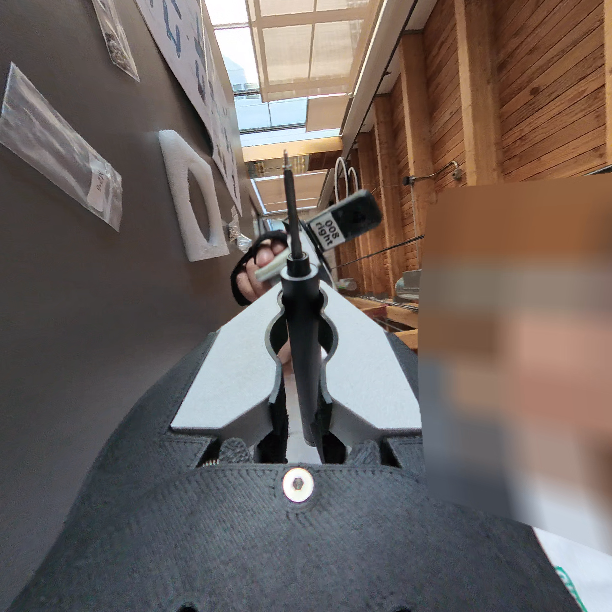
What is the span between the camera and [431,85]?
11.843 ft

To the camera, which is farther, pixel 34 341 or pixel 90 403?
pixel 90 403

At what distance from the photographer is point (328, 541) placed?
0.141ft

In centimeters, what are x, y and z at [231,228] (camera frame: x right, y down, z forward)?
(-13.3, -13.9, 45.9)

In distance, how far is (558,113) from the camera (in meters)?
2.054

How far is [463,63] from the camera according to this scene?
2.579 m

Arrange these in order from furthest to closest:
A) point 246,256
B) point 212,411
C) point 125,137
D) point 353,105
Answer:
1. point 353,105
2. point 246,256
3. point 125,137
4. point 212,411

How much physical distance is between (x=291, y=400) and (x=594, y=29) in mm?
3177

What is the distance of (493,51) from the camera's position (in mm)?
2526

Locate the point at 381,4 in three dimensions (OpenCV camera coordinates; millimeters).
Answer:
(971, -3882, 3308)

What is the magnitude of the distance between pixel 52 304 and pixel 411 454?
0.468 ft

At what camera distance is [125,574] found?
0.040 metres

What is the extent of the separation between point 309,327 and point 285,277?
2.7cm

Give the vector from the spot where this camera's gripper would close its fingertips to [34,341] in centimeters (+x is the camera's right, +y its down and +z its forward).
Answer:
(-10.3, 2.8, -5.5)

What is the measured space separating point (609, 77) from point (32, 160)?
268.5cm

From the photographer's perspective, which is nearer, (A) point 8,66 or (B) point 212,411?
(B) point 212,411

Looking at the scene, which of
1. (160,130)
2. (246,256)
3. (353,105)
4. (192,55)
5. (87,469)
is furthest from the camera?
(353,105)

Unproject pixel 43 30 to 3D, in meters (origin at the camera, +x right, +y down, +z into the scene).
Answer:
(-0.124, -0.130, 0.121)

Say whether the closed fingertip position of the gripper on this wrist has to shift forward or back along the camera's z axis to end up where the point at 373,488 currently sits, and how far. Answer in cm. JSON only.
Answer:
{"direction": "back", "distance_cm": 10.3}

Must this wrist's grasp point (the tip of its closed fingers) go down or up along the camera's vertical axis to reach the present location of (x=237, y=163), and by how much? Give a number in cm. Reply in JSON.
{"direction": "up", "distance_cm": 35.4}

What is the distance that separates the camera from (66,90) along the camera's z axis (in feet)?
0.430

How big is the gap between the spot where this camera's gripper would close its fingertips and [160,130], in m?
0.214

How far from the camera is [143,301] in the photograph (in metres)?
0.172

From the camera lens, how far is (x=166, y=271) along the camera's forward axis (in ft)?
0.689

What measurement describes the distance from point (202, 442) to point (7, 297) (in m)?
0.093

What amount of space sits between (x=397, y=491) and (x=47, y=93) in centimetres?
20.4

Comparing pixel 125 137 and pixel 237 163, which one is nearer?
pixel 125 137
